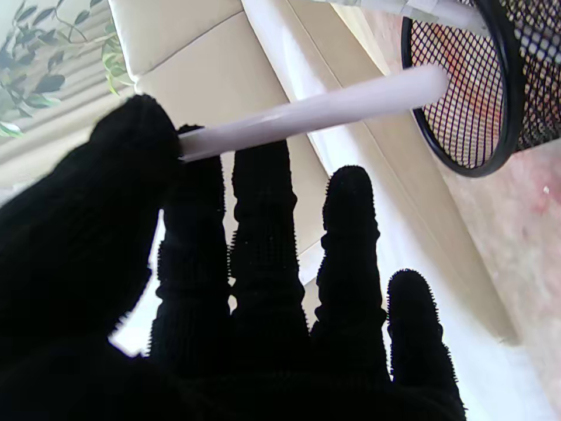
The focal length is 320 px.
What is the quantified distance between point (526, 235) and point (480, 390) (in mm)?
193

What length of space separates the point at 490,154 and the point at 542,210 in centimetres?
18.5

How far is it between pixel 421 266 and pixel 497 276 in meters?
0.082

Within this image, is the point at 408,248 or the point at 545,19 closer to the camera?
the point at 545,19

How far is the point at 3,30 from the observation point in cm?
56.6

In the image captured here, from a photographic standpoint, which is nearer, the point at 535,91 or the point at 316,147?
the point at 535,91

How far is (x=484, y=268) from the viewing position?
16.22 inches

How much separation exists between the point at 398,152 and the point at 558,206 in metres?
0.216

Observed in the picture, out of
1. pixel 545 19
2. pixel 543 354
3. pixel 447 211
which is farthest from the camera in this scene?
pixel 447 211

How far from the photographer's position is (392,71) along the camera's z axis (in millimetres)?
473

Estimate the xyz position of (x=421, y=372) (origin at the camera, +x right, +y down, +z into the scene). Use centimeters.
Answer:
(5.0, 5.7, 11.6)

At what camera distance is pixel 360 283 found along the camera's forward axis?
0.123 meters

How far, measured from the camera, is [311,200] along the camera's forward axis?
0.445 m

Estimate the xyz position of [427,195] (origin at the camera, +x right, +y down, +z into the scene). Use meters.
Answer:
(0.193, -0.019, 0.437)

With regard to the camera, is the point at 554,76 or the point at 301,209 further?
the point at 301,209

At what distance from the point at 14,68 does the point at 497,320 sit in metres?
0.849

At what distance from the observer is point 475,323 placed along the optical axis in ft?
1.297

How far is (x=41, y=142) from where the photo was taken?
502 mm

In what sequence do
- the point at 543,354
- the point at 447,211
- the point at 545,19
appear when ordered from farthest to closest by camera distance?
the point at 447,211
the point at 543,354
the point at 545,19

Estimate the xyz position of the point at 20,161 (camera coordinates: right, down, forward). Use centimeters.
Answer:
(-42.9, -8.2, 49.6)

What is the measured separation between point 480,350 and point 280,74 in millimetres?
457

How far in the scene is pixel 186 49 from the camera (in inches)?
20.69

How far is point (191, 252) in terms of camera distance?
10.5 centimetres
